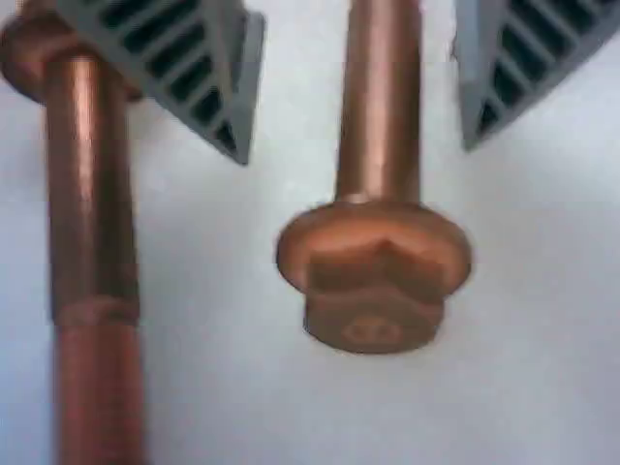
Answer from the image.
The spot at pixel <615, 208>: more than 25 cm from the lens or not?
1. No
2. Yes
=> 1
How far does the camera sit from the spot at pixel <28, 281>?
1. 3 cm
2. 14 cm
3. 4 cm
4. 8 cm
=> 2
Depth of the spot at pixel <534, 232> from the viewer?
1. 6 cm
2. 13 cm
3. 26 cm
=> 2
